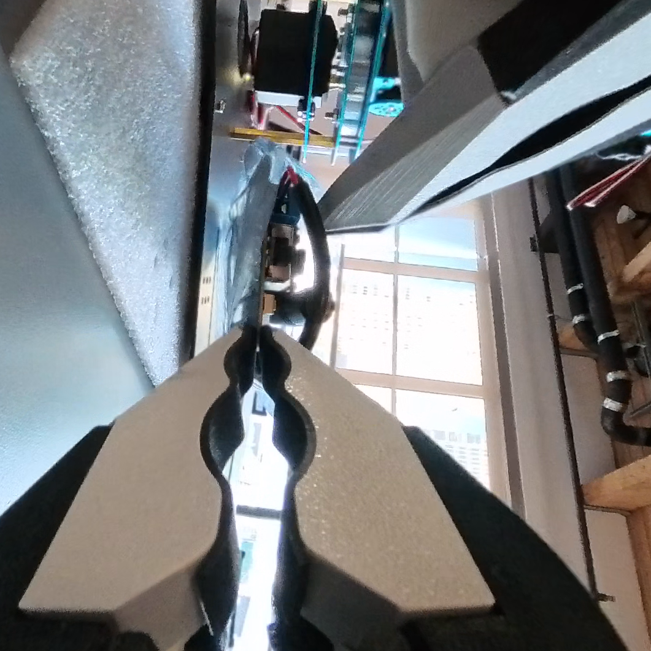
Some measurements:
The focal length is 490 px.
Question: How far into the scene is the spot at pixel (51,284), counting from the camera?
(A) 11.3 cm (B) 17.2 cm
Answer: A

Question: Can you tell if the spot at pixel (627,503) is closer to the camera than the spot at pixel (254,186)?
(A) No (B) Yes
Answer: A

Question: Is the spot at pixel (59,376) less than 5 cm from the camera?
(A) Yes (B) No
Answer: B

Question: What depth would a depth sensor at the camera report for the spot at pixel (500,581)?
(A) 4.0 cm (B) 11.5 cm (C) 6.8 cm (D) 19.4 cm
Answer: C

